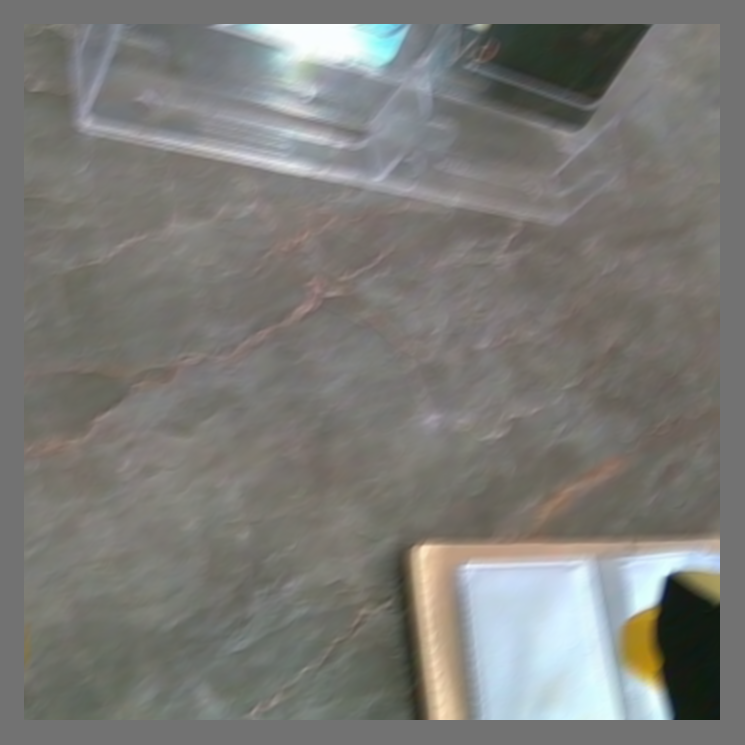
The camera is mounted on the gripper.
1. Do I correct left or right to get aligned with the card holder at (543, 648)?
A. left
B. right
B. right
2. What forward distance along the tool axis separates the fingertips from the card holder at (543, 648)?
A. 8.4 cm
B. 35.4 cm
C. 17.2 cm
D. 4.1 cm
A. 8.4 cm
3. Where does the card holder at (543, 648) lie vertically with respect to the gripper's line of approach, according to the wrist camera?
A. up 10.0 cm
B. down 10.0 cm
B. down 10.0 cm
